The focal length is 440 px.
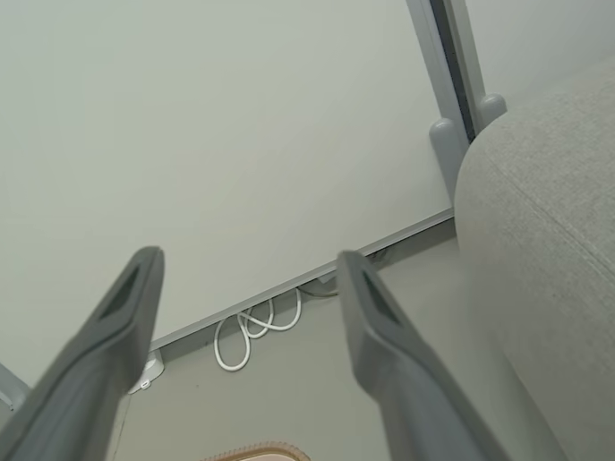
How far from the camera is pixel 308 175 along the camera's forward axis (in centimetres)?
71.2

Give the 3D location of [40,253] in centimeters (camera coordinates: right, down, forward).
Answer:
(-45.5, 3.9, 69.6)

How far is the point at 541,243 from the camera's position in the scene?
0.326 meters

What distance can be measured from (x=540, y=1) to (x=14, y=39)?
717 millimetres

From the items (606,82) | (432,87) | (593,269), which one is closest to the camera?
(593,269)

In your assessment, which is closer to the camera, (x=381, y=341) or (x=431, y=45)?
(x=381, y=341)

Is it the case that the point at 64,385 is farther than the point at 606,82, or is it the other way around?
the point at 606,82

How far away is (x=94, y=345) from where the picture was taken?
73 mm

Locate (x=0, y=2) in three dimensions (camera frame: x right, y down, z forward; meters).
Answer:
(-0.391, -0.294, 0.511)

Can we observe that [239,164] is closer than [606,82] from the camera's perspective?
No

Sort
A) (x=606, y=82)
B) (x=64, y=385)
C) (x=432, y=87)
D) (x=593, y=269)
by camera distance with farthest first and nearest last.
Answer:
(x=432, y=87)
(x=606, y=82)
(x=593, y=269)
(x=64, y=385)

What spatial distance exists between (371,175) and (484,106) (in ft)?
0.639

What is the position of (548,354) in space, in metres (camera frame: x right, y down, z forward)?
(0.173, 0.090, 0.332)

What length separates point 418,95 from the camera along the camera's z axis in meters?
0.677

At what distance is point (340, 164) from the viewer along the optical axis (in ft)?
2.336

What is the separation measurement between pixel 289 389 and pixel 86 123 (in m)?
0.524

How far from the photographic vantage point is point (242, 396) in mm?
746

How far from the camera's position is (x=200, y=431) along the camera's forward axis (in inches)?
28.30

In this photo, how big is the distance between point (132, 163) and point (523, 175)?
52.5 cm

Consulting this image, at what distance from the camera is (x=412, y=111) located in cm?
68.9

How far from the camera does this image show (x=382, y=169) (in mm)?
731

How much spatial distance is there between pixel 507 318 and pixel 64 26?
0.619 meters

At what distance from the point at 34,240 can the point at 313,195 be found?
0.474 metres
